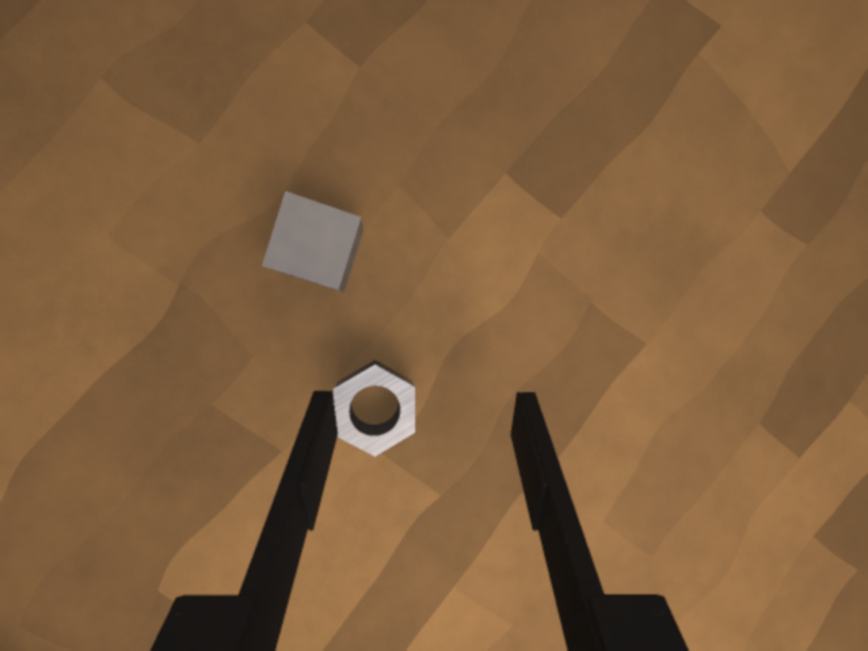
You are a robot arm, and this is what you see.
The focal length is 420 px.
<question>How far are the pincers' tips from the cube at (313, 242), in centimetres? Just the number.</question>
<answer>7.3</answer>
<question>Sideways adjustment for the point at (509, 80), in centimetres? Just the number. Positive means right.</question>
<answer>3.8</answer>
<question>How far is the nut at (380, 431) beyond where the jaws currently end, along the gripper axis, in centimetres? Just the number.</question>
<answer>1.5</answer>
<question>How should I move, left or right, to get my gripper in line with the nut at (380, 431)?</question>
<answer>left</answer>
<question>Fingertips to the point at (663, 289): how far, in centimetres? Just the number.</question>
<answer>13.4</answer>
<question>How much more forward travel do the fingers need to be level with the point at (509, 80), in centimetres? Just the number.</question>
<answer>10.3</answer>
